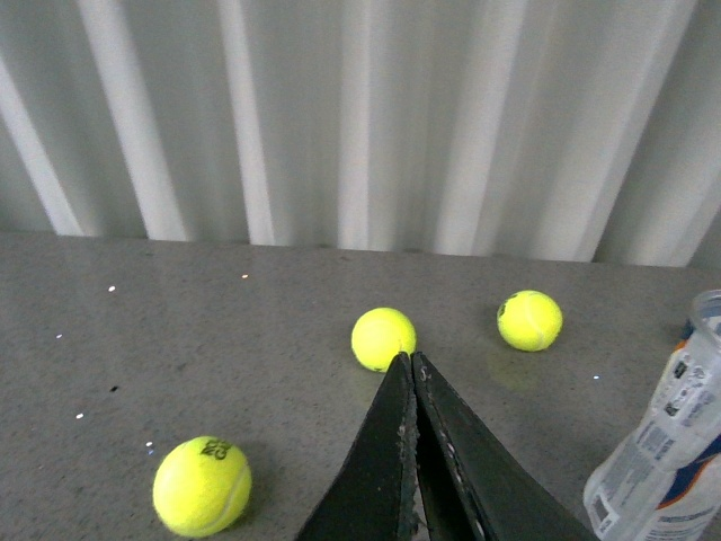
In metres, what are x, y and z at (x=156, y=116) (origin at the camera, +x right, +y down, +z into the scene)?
(-0.262, -0.206, 0.573)

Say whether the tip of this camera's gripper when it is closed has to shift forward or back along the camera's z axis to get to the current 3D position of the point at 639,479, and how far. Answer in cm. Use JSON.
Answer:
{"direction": "forward", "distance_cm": 19.2}

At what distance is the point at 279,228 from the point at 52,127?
1.061ft

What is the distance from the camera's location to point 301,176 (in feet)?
2.10

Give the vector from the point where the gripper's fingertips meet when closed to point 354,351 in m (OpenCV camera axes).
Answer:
(-0.015, 0.057, 0.374)

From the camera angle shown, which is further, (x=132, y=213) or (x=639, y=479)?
(x=132, y=213)

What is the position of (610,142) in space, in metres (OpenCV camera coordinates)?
(0.327, -0.176, 0.583)

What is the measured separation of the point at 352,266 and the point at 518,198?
10.32 inches

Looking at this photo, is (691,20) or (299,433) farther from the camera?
(691,20)

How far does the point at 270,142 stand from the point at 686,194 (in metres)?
0.58

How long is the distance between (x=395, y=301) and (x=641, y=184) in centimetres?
40.5

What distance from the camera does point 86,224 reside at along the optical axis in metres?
0.67

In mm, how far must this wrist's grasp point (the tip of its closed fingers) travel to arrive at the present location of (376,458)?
35

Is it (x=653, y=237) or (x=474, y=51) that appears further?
(x=653, y=237)

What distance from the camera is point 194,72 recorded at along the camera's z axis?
22.22 inches

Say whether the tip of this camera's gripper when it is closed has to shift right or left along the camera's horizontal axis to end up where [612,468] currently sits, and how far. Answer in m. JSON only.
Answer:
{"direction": "right", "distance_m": 0.175}

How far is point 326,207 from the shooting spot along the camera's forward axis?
668 mm

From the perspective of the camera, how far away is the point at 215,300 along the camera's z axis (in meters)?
0.57

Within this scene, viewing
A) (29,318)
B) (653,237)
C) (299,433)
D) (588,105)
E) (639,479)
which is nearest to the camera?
(639,479)

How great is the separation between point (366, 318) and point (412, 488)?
0.40 m

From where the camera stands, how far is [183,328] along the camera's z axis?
52.5 cm

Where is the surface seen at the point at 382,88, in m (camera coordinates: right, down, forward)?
(0.027, -0.231, 0.549)

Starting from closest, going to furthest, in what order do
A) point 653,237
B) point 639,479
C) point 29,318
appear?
point 639,479 → point 29,318 → point 653,237

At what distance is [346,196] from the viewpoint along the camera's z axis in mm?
640

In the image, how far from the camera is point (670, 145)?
1.997 ft

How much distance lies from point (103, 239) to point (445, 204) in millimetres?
519

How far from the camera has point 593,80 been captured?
1.823 feet
